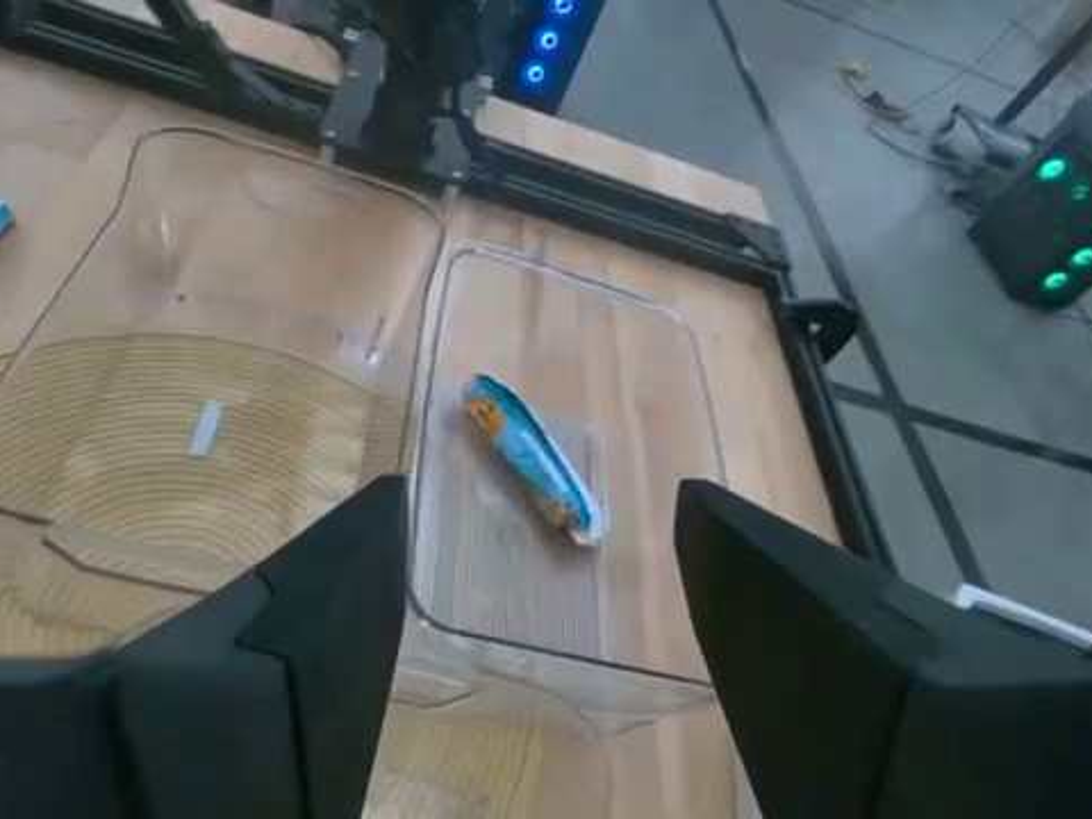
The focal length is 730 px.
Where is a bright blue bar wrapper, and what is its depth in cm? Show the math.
Pixel: (499, 410)
Opposite edges: (473, 376), (598, 544)
Size in the image = √((598 - 473)² + (544 - 376)²) = 209 px
Real size ≈ 12.7 cm
Distance = focal length × real size / size in the image = 730 × 12.7 / 209 = 44.4 cm
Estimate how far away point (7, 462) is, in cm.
36.0
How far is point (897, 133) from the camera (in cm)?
379.2
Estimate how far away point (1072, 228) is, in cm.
282.7
